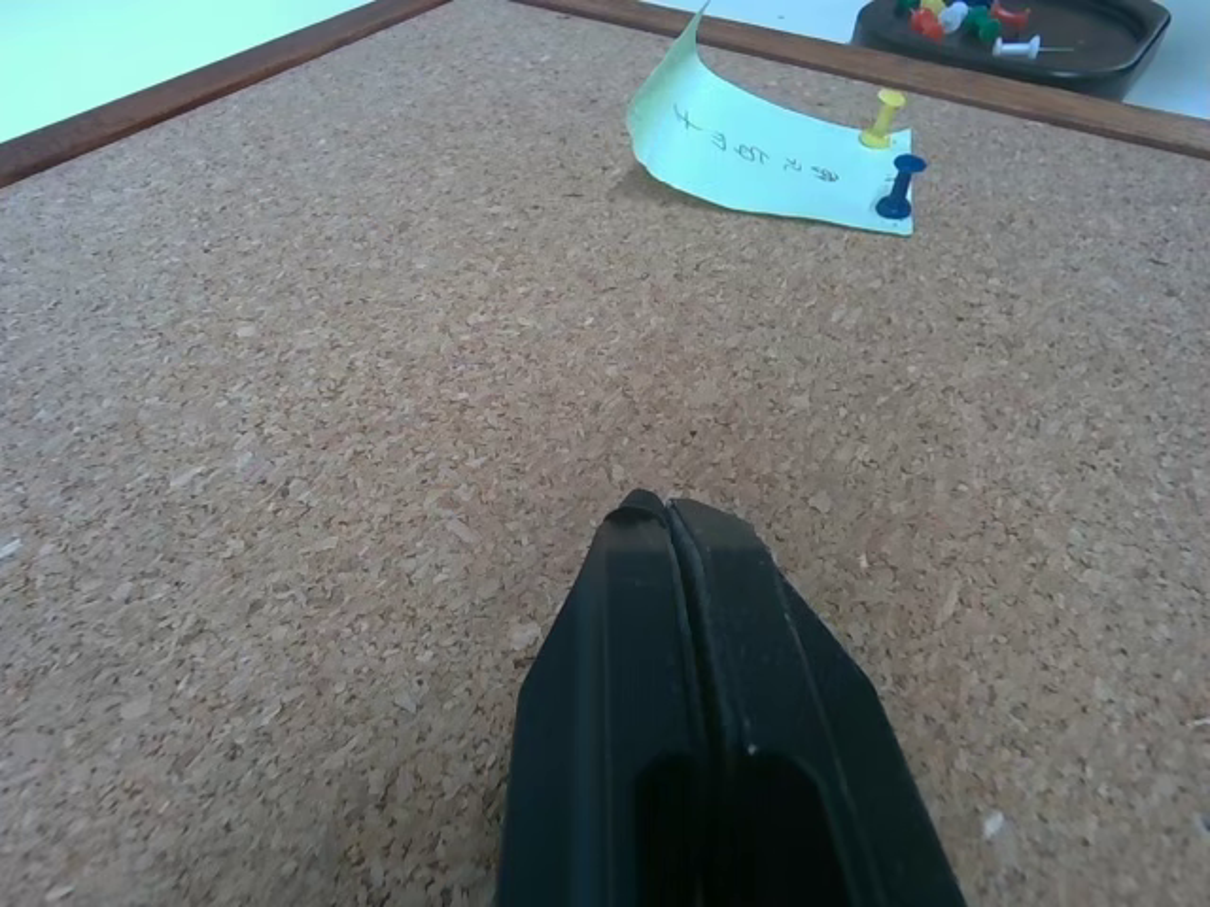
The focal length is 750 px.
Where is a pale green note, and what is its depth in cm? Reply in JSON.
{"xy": [711, 140], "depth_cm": 18.7}
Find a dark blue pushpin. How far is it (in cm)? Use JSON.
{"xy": [910, 165], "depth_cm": 16.2}
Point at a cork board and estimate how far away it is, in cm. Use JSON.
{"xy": [354, 331], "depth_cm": 14.1}
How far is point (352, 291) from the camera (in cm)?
14.9
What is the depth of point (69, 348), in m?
0.14
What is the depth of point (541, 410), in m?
0.13
